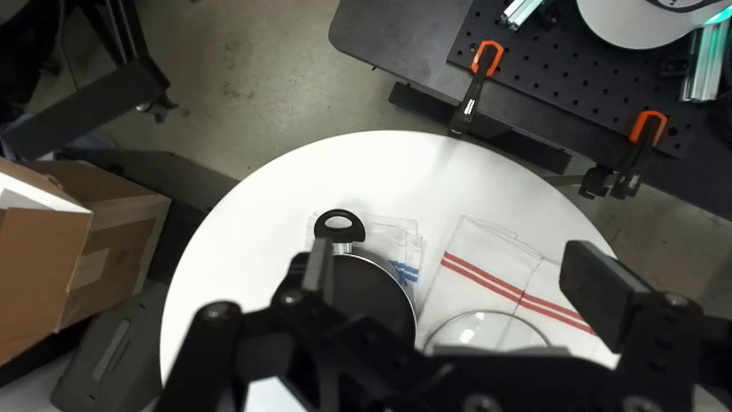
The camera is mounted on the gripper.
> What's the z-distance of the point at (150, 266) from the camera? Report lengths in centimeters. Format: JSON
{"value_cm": 121.7}
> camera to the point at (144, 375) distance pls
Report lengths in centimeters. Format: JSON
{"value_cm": 131.5}
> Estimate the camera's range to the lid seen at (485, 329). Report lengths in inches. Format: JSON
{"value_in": 29.6}
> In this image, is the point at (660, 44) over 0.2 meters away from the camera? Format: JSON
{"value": true}
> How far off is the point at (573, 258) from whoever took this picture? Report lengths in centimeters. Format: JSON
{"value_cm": 15.0}
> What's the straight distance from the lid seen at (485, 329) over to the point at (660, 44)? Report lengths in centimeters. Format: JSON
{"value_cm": 50.5}
